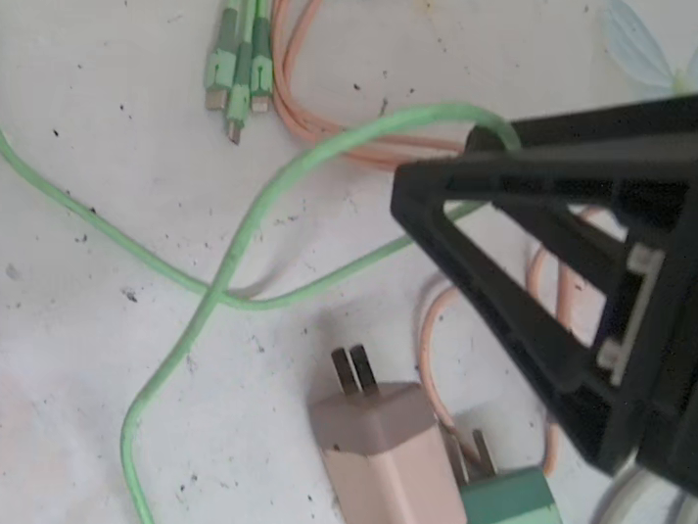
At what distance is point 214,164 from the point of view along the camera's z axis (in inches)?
9.75

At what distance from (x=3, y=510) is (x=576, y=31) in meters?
0.334

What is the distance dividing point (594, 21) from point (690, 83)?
0.224 ft

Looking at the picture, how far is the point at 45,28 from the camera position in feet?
0.736

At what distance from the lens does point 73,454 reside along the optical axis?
7.97 inches

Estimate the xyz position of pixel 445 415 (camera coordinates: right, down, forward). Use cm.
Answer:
(3.5, 5.7, 27.5)

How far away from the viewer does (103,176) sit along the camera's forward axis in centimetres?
22.4

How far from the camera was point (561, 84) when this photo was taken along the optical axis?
349 millimetres

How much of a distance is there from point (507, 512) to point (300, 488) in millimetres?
74

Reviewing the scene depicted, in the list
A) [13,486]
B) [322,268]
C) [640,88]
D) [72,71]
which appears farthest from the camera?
[640,88]

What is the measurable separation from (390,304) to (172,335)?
0.301ft

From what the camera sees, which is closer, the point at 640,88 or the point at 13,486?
the point at 13,486

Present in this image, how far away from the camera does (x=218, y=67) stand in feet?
0.822

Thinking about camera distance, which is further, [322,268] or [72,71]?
[322,268]

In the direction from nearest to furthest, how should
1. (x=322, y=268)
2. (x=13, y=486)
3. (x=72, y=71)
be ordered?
1. (x=13, y=486)
2. (x=72, y=71)
3. (x=322, y=268)

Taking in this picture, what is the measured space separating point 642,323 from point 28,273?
175mm

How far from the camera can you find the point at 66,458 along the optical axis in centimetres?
20.1

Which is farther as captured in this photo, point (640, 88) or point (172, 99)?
point (640, 88)

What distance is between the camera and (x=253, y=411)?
0.776ft

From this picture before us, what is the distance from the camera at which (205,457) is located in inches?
8.84

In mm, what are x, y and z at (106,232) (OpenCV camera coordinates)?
(-83, -9, 211)

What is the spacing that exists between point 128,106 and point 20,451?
0.120 m

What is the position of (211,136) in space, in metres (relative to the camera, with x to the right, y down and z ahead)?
(-0.055, -0.046, 0.250)
